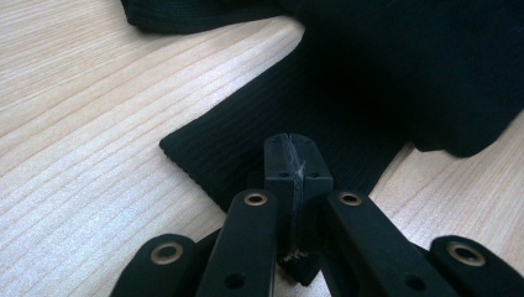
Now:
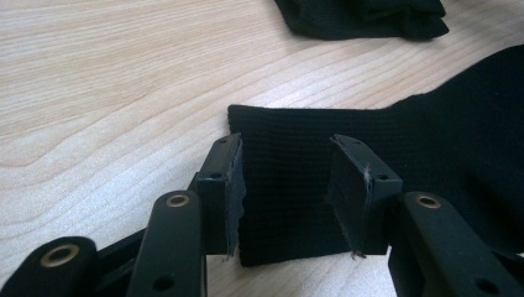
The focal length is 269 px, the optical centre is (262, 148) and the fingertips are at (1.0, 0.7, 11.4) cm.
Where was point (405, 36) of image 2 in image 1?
[289, 13]
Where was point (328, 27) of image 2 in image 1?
[184, 18]
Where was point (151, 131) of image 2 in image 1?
out of view
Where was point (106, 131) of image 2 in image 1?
out of view
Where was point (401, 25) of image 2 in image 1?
[278, 1]
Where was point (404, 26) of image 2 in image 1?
[282, 2]
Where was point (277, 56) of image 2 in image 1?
[116, 66]
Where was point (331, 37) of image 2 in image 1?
[191, 30]
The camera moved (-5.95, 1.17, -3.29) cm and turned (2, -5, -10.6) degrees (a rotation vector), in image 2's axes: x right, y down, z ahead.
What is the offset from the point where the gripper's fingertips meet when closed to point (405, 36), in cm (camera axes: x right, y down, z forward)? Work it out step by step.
Match in image 1: (289, 13)
Lens distortion: small
With the camera's turn undone = (289, 13) rotated by (-2, 5, 10.6) degrees = (336, 32)
Shift in x = 336 - 405 = -69 px
Pixels from centre = 336 - 262 = 74 px
Depth = (focal length * move right - pixels from centre * move ahead) / shift = (269 * (-5.95) - 74 * (-3.29)) / (-69) = (-1600.55 - (-243.46)) / (-69) = -1357.09 / (-69) = 19.7 cm
Right of the camera ≈ 10.6 cm
Down from the camera ≈ -8.3 cm
Offset = (right, down, depth) - fingertips = (10.6, -8.3, 19.7) - (1.0, 0.7, 11.4) = (9.6, -9.0, 8.3) cm
Would closing now pinch that exact spot? no
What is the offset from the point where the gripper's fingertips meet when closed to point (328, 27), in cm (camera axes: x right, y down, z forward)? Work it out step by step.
Match in image 1: (184, 18)
Lens distortion: small
With the camera's turn undone = (184, 18) rotated by (-2, 5, 10.6) degrees = (233, 22)
Shift in x = 233 - 328 = -95 px
Pixels from centre = 233 - 262 = -29 px
Depth = (focal length * move right - pixels from centre * move ahead) / shift = (269 * (-5.95) - (-29) * (-3.29)) / (-95) = (-1600.55 - 95.41) / (-95) = -1695.96 / (-95) = 17.9 cm
Right of the camera = (x - centre x) * depth / focal length = (328 - 262) * 17.9 / 269 = 4.4 cm
Down from the camera = (y - centre y) * depth / focal length = (27 - 148) * 17.9 / 269 = -8.1 cm
Offset = (right, down, depth) - fingertips = (4.4, -8.1, 17.9) - (1.0, 0.7, 11.4) = (3.4, -8.8, 6.5) cm
Would closing now pinch that exact spot? no
